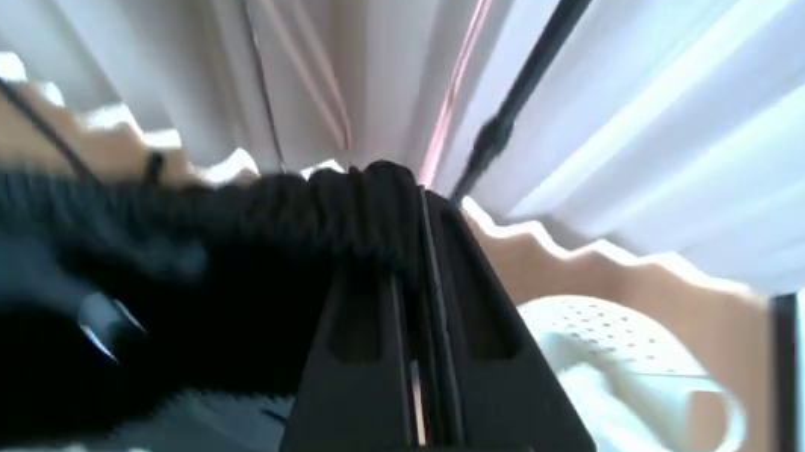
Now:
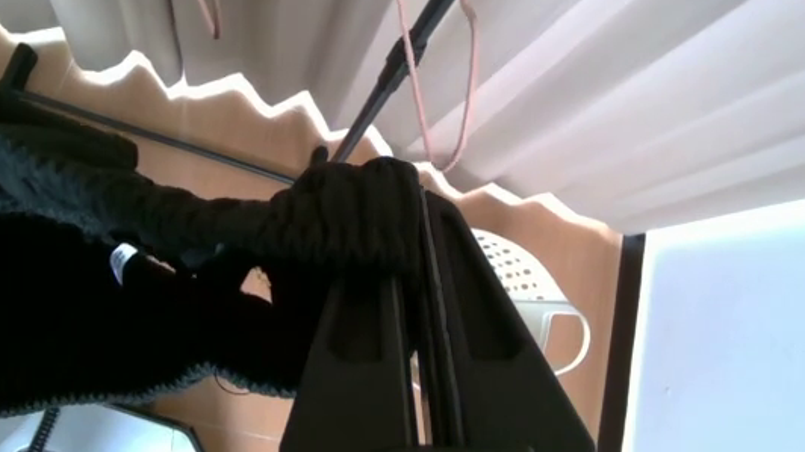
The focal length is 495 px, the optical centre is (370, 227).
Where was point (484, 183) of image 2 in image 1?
[592, 240]
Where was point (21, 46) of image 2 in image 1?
[153, 150]
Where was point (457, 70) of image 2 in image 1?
[550, 137]
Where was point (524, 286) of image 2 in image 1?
[650, 357]
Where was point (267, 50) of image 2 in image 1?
[360, 135]
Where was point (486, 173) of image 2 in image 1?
[593, 230]
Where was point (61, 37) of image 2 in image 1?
[177, 137]
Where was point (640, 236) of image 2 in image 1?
[790, 297]
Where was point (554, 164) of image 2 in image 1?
[671, 222]
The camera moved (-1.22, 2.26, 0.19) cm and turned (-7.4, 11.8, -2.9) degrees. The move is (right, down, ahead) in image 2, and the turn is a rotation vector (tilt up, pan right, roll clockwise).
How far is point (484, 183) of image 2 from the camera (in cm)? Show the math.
Same point in image 1: (592, 240)
Lens distortion: small
Without the rotation = (592, 240) rotated by (7.4, -11.8, 2.9) degrees = (480, 185)
Parallax in x = 480 - 484 = -4 px, too small to triangulate
Depth: about 144.2 cm
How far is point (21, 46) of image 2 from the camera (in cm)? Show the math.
Same point in image 1: (153, 150)
Lens distortion: small
Without the rotation = (153, 150) rotated by (7.4, -11.8, 2.9) degrees = (14, 53)
Parallax in x = 14 - 21 = -7 px, too small to triangulate
Depth: about 119.0 cm
